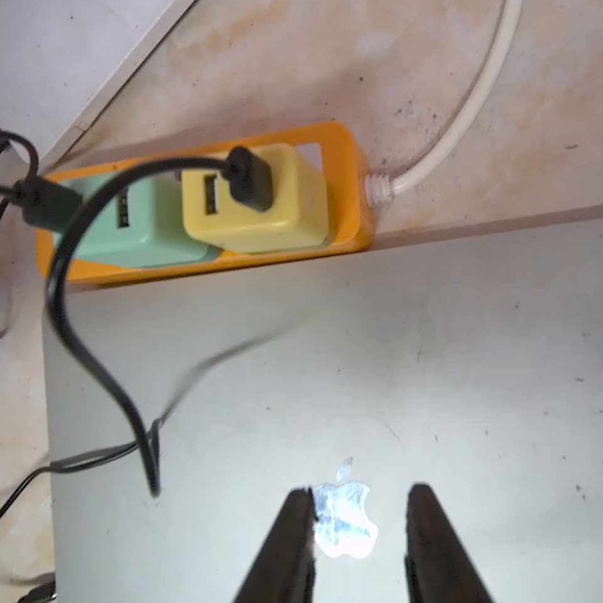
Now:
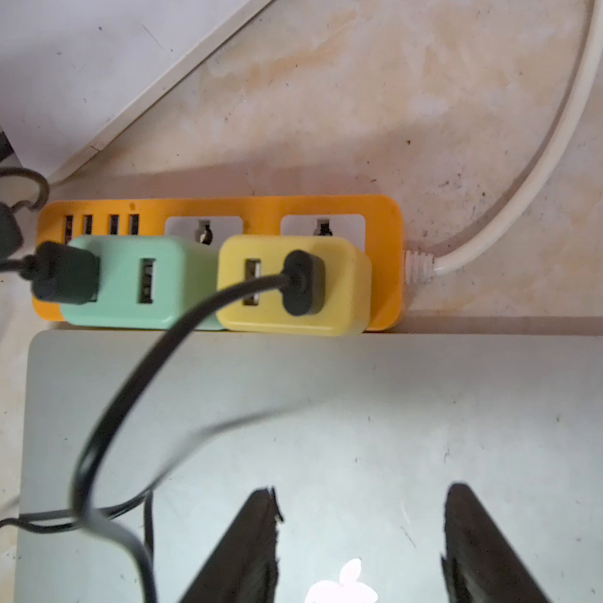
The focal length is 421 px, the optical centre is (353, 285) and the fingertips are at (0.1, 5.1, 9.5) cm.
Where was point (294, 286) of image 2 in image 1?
[234, 172]
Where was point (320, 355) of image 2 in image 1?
[297, 280]
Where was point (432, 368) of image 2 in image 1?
[399, 278]
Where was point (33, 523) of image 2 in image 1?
[62, 467]
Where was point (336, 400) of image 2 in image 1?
[316, 320]
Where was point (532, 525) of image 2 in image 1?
[502, 407]
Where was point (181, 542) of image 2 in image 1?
[192, 464]
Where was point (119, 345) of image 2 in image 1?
[117, 299]
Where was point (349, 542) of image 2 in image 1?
[340, 445]
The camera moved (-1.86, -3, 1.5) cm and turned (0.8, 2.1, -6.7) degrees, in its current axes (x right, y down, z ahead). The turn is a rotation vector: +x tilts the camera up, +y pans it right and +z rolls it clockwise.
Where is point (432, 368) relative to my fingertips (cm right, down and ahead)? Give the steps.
Same point in image 1: (399, 278)
Lens distortion: small, but non-square pixels can throw off triangulation
Depth ≈ 17.0 cm
Right of the camera ≈ 3.2 cm
Down from the camera ≈ 3.1 cm
Offset = (right, down, depth) − fingertips = (3.2, 3.1, 17.0) − (0.1, 5.1, 9.5) = (3.1, -2.0, 7.5) cm
Between the fingers? no
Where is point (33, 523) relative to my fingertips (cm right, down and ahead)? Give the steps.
Same point in image 1: (62, 467)
Lens distortion: small
Without the rotation = (62, 467) rotated by (-0.8, -2.1, 6.7) degrees = (16, 442)
Shift in y = 442 − 523 = -81 px
Pixels from centre = 442 − 285 = 157 px
Depth = (focal length × move down − pixels from centre × move ahead) / shift = (421 × (-3) − 157 × 1.5) / (-81) = (-1263 − 235.5) / (-81) = -1498.5 / (-81) = 18.5 cm
Right of the camera ≈ -14.2 cm
Down from the camera ≈ 9.8 cm
Offset = (right, down, depth) − fingertips = (-14.2, 9.8, 18.5) − (0.1, 5.1, 9.5) = (-14.3, 4.7, 9.0) cm
Between the fingers? no
